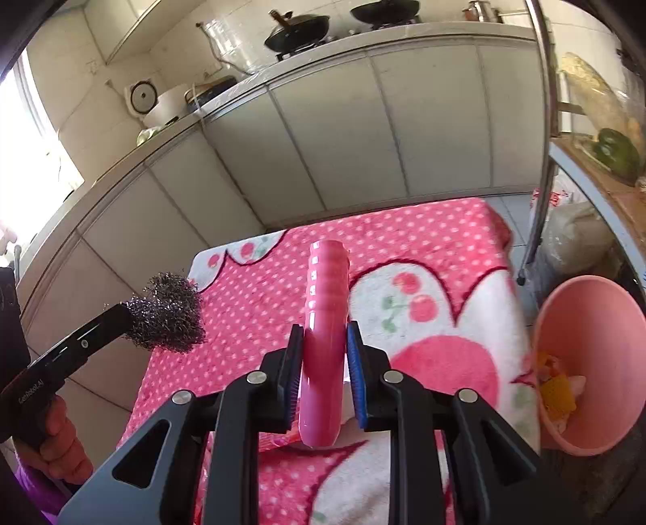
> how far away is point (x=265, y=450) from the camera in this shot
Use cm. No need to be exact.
17 centimetres
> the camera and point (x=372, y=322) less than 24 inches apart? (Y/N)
Y
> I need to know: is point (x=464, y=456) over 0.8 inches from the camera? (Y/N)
Y
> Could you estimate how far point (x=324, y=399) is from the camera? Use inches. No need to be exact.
4 inches
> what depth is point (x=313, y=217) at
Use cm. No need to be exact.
124 centimetres
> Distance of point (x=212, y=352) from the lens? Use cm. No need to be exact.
30 centimetres
